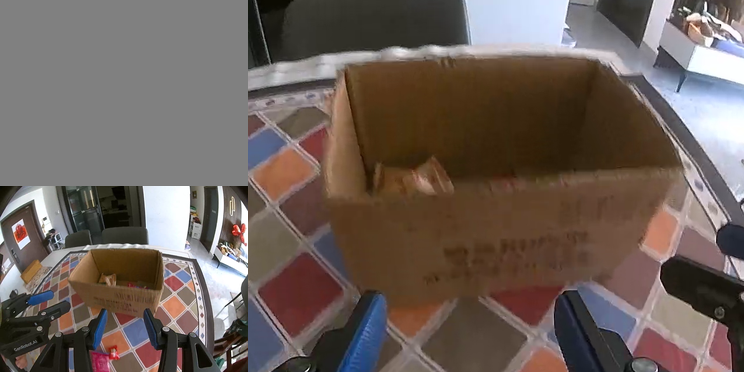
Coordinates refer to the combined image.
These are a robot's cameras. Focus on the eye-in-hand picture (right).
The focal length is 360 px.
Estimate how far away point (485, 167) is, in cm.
37.7
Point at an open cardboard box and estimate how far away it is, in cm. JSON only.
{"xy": [504, 242], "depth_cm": 23.2}
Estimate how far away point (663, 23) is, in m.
2.079
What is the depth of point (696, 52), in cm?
176.7
